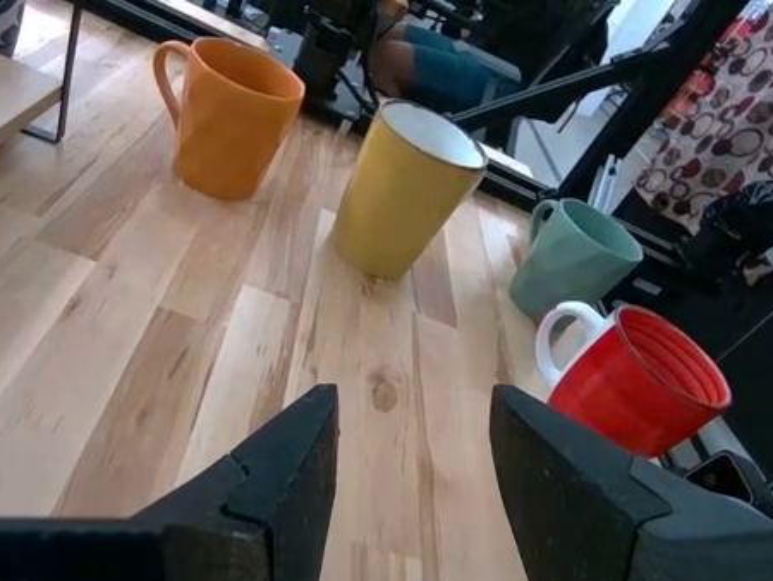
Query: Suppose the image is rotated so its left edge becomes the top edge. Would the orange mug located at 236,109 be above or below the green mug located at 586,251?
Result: above
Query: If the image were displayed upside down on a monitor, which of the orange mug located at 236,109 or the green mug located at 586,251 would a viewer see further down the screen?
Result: the orange mug
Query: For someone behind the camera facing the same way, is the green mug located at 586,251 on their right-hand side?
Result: yes
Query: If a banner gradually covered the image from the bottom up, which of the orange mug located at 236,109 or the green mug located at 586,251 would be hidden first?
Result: the green mug
